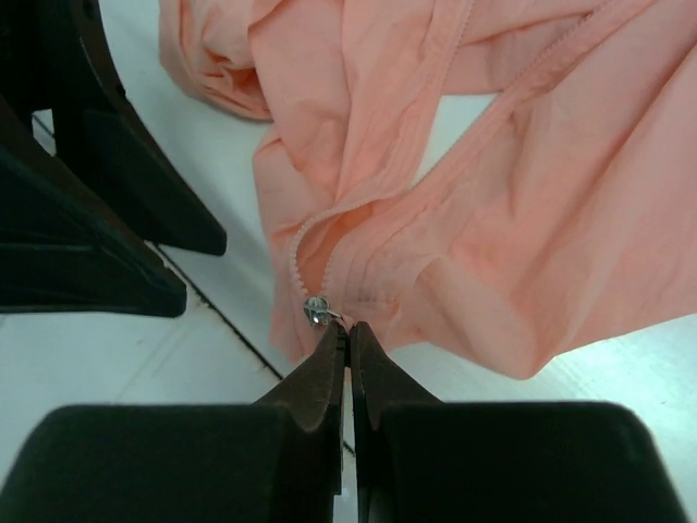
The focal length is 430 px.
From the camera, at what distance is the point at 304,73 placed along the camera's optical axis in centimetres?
26.1

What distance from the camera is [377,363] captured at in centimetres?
10.1

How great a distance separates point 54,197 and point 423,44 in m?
0.219

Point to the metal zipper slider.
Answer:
[316, 311]

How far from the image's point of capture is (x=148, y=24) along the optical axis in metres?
0.345

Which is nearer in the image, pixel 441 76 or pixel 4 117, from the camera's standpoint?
pixel 4 117

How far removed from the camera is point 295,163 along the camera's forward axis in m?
0.275

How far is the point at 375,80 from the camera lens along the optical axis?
0.844ft

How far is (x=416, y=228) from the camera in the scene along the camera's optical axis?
0.829ft

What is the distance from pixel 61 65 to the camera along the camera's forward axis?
17.2 cm

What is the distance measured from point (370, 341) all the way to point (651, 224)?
0.627 feet

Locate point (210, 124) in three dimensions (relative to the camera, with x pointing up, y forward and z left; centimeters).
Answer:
(10.5, 32.1, 10.8)

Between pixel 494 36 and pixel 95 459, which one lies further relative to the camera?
pixel 494 36

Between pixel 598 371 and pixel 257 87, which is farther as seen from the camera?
pixel 257 87

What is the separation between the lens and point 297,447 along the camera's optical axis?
0.042 meters

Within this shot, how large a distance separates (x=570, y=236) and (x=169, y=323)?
0.269 metres

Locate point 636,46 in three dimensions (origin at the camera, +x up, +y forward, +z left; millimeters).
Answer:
(117, 228, -152)

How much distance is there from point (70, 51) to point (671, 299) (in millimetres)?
308
